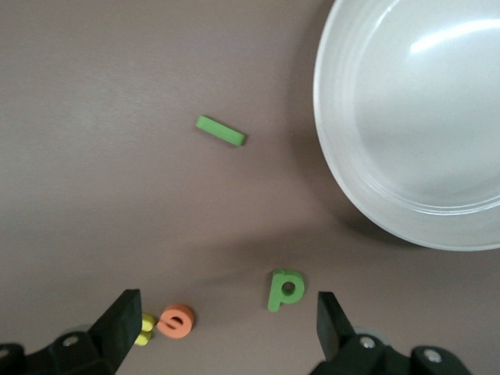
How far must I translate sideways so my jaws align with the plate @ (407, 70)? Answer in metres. Right by 0.109 metres
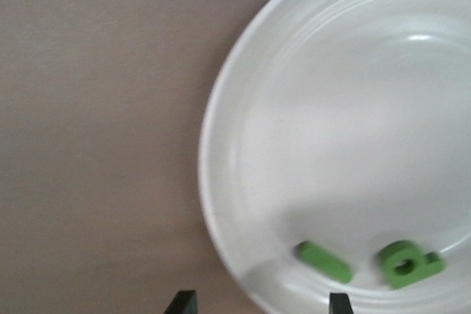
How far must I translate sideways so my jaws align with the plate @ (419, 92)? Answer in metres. Right by 0.072 metres
